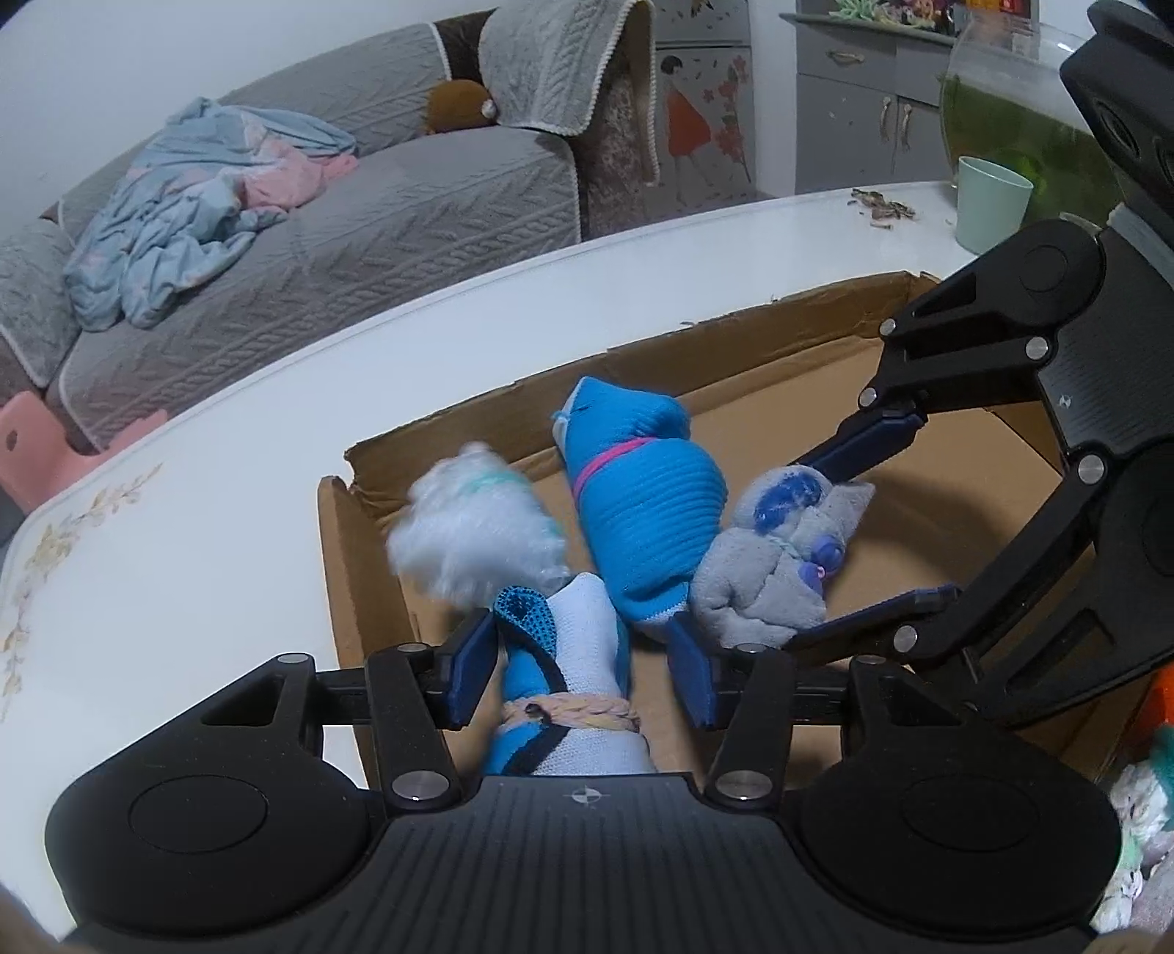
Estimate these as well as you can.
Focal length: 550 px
**Question:** When adding a border on one side to centre the green cup, which side gets the border, right or left?
**Answer:** right

**Question:** Assuming x increases rightward, does the cardboard box at pixel column 768, row 379 have a larger x-coordinate than the image's centre pixel?
**Answer:** yes

**Question:** To line the green cup up horizontally with the blue knit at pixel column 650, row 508 in the image, which way should it not slide, right or left?
**Answer:** right

**Question:** First claim: the green cup is not nearer the camera than the blue knit. Second claim: the blue knit is not nearer the camera than the green cup. Which is accurate, the second claim or the first claim?
**Answer:** the first claim

**Question:** If a pan meant to centre the cardboard box at pixel column 768, row 379 went the wrong way, which edge of the view would the cardboard box at pixel column 768, row 379 drift toward, right or left?
**Answer:** right

